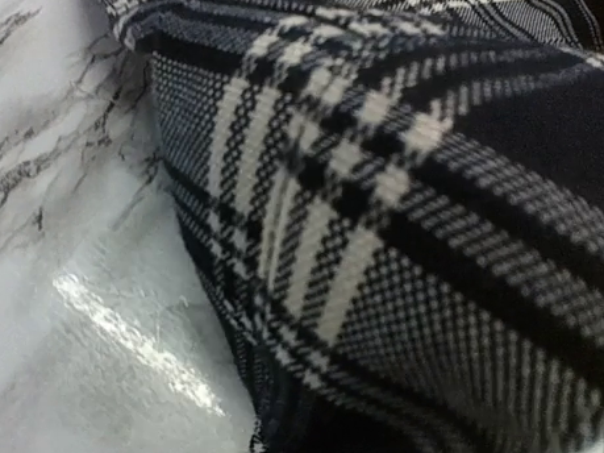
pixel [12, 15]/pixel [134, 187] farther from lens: pixel [12, 15]
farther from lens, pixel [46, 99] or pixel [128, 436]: pixel [46, 99]
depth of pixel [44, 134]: 134 mm
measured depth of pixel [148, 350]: 111 mm
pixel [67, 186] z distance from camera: 128 mm
